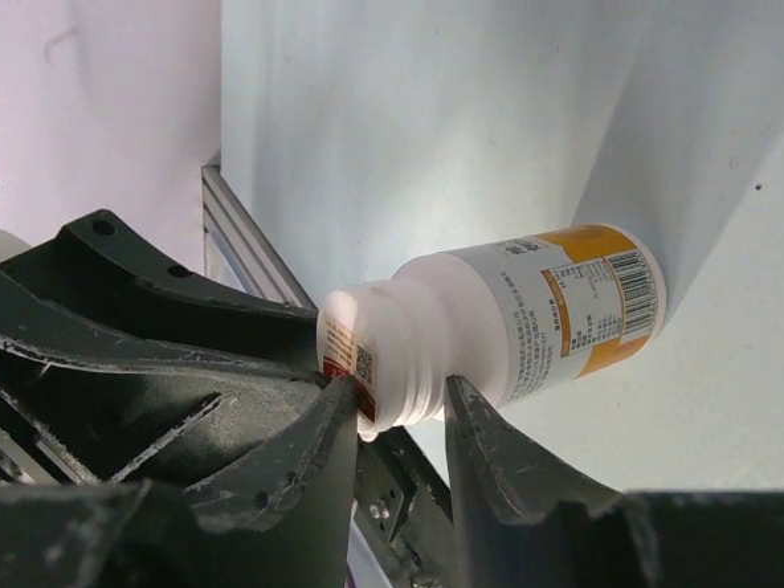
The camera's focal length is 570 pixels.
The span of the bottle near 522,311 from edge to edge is 4.5 cm.
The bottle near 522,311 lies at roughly 15.2 cm from the camera.
